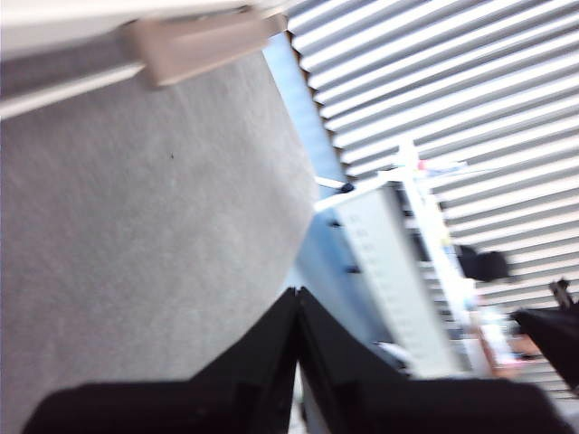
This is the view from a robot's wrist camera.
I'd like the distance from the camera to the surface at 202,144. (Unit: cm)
Depth: 50.5 centimetres.
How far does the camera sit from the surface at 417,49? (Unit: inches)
I'd say 89.0 inches.
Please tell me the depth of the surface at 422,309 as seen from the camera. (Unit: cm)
I'd estimate 196.9 centimetres.
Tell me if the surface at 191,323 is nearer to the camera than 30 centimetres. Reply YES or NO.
NO
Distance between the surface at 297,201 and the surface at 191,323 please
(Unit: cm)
Around 34.2 centimetres.
